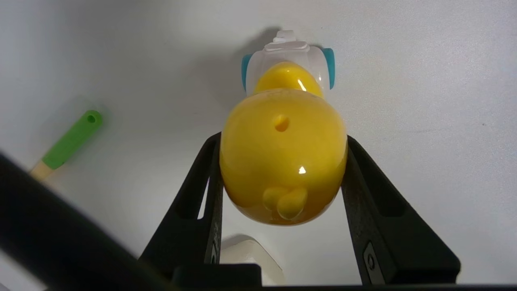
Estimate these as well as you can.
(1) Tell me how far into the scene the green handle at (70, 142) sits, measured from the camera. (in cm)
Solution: 21.7 centimeters
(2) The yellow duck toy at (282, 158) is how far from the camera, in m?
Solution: 0.092 meters
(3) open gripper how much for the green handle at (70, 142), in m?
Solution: 0.015 meters
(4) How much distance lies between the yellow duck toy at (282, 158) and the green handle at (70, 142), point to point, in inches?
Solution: 8.2 inches
